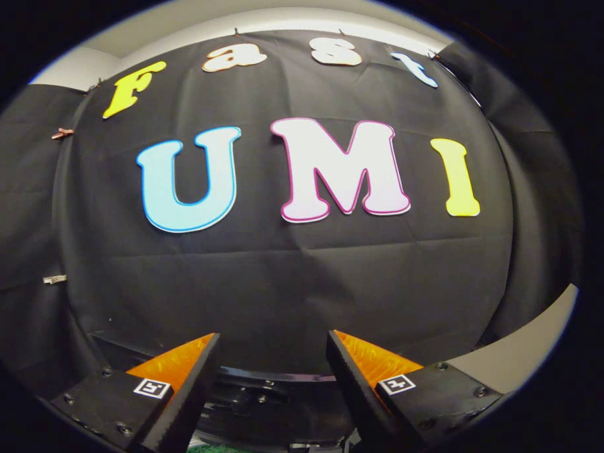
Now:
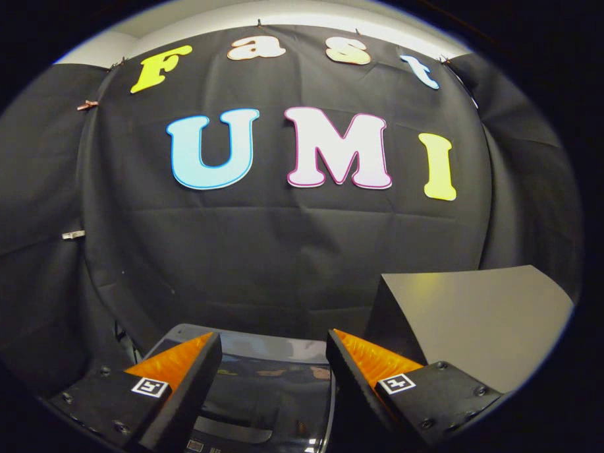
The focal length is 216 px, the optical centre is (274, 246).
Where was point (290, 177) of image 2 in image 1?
[285, 210]
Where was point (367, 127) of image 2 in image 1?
[374, 137]
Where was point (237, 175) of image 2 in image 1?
[219, 212]
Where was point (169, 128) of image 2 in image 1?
[139, 157]
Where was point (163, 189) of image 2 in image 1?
[139, 232]
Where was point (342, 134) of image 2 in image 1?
[344, 149]
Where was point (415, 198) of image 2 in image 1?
[437, 218]
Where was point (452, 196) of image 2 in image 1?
[476, 211]
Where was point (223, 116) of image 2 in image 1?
[198, 138]
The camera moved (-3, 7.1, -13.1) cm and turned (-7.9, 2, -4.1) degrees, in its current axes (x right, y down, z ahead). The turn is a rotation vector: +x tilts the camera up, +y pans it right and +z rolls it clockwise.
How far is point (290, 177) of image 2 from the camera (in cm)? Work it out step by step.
Same point in image 1: (285, 210)
Lens distortion: too large to triangulate
Depth ≈ 62.2 cm
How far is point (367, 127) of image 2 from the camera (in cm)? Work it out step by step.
Same point in image 1: (374, 137)
Lens distortion: too large to triangulate
Depth ≈ 56.6 cm
